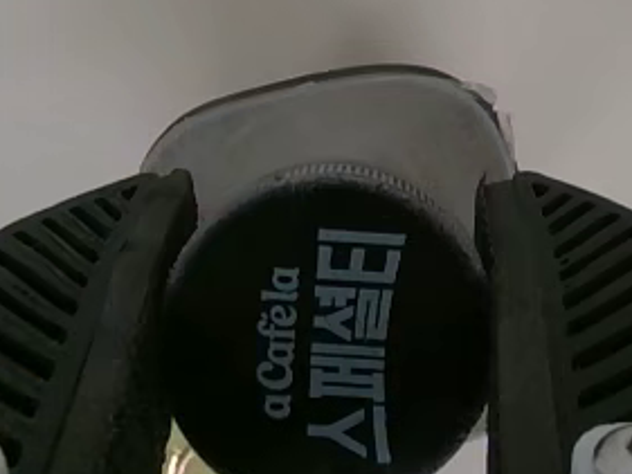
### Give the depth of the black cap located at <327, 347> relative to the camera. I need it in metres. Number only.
0.093

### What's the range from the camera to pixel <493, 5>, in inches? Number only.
9.9

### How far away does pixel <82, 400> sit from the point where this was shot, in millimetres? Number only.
80

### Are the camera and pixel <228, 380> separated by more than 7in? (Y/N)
N.

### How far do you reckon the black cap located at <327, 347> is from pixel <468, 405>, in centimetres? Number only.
1.6

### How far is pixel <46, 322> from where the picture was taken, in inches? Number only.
3.6

